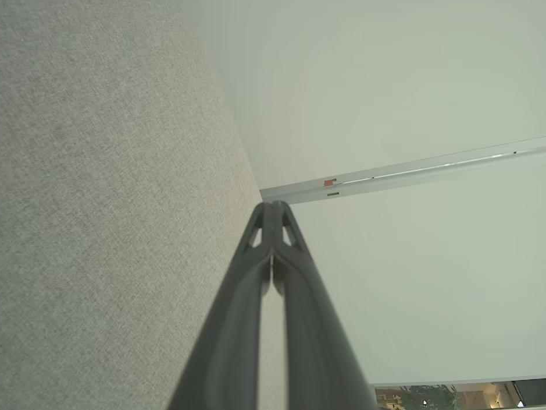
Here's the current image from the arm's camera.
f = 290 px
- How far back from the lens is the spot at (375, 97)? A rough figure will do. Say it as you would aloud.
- fifty-eight centimetres
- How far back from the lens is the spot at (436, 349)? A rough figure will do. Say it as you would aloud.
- eighty-nine centimetres
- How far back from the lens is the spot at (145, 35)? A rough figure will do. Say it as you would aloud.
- twenty-four centimetres
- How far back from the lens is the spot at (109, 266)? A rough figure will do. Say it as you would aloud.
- eighteen centimetres
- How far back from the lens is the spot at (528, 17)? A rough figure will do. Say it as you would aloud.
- forty-nine centimetres
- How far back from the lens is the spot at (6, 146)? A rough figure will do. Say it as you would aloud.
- thirteen centimetres
